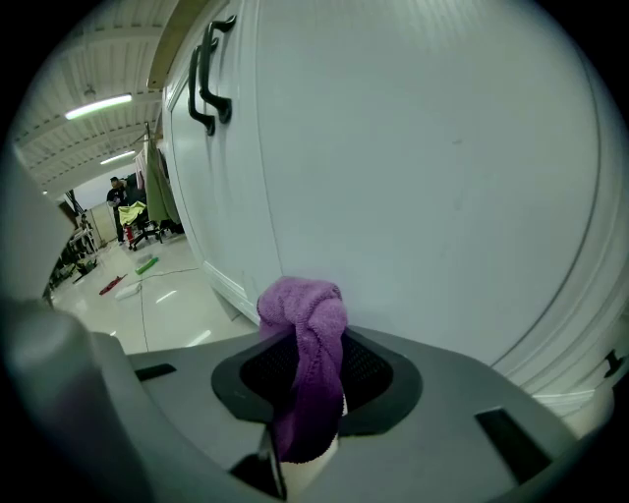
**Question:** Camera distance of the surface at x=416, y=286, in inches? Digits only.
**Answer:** 2.6

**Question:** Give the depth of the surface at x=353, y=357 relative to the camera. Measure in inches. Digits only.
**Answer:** 3.1

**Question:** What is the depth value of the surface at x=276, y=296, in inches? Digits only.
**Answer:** 4.3

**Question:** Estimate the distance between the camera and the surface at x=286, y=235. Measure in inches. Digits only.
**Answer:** 4.1

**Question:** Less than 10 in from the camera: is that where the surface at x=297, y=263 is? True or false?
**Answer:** true

